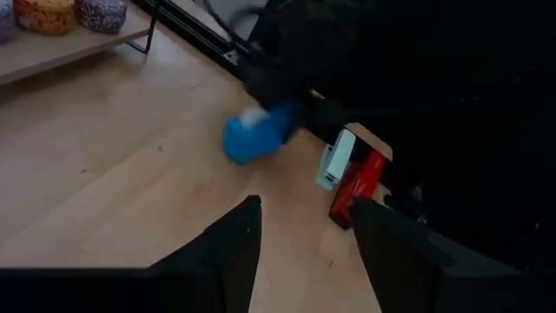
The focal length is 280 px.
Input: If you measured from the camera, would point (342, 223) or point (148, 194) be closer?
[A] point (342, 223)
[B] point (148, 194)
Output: [B] point (148, 194)
